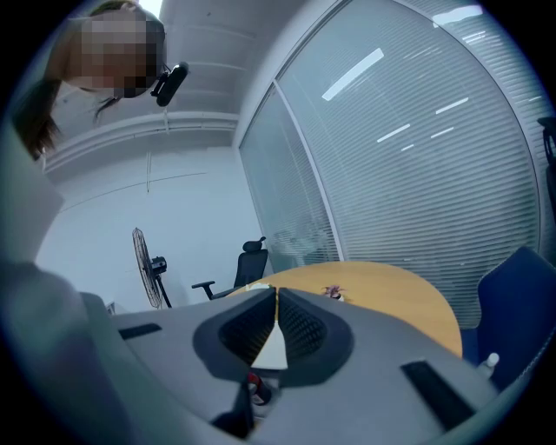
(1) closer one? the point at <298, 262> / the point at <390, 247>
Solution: Comparing the point at <298, 262> with the point at <390, 247>, the nearer to the camera is the point at <390, 247>.
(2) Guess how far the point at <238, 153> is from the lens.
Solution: Measured from the camera, the point at <238, 153> is 176.7 centimeters away.
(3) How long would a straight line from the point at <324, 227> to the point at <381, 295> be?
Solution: The distance of the point at <324, 227> from the point at <381, 295> is about 57.5 centimeters.
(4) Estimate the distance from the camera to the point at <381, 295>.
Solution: Looking through the camera, the point at <381, 295> is about 36.5 centimeters away.
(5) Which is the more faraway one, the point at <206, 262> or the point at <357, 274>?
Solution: When the point at <206, 262> and the point at <357, 274> are compared by camera distance, the farther is the point at <206, 262>.
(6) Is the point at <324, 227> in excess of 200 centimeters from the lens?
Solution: Nope.
